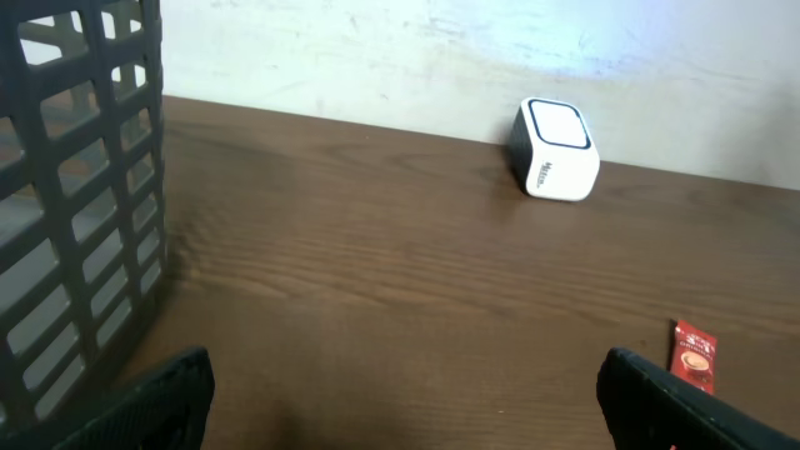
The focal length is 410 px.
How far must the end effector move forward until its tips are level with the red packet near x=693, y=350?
18.2 centimetres.
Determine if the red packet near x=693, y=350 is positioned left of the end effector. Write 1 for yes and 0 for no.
0
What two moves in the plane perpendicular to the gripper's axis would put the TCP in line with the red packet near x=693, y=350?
23.9 centimetres right, 16.6 centimetres down.
